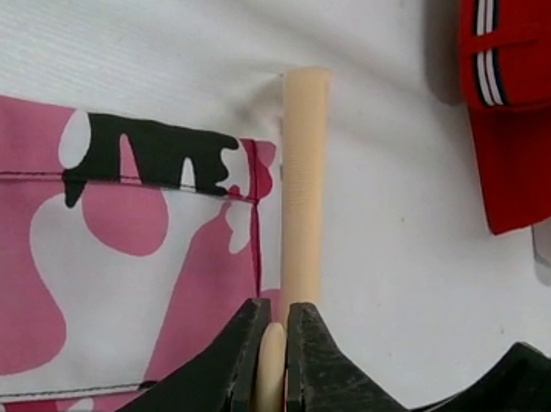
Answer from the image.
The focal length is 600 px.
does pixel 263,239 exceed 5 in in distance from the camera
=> yes
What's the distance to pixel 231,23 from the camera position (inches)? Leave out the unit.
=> 12.7
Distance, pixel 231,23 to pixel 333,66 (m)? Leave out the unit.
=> 0.077
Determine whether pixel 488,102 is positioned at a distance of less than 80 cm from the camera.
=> yes
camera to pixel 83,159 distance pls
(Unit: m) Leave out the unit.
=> 0.217
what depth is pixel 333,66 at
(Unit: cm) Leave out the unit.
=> 37.2
